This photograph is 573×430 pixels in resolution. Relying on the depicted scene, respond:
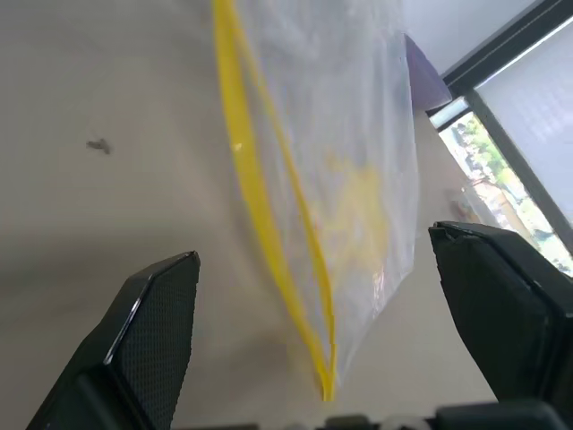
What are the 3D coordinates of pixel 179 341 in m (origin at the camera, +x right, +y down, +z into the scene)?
(-0.025, 0.031, 0.085)

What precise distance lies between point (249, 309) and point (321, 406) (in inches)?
2.11

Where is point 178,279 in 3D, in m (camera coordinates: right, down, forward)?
(-0.027, 0.016, 0.089)

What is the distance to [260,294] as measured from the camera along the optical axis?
0.503 feet

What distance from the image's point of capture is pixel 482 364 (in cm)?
7.6

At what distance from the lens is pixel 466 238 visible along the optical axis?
0.262 ft

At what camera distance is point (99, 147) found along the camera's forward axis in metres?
0.132

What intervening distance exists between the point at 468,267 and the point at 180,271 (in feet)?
0.228

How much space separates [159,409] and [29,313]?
49 mm

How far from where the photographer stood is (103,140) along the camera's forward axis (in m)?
0.135

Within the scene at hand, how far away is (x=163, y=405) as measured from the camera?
71mm

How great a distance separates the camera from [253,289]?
0.152m

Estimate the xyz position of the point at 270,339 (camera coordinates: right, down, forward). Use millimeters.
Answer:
(-5, 52, 146)

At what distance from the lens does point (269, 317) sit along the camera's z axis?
0.151m

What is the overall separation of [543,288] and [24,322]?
11.6 centimetres

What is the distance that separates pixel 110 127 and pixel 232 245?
69 millimetres

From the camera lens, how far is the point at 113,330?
0.063 m
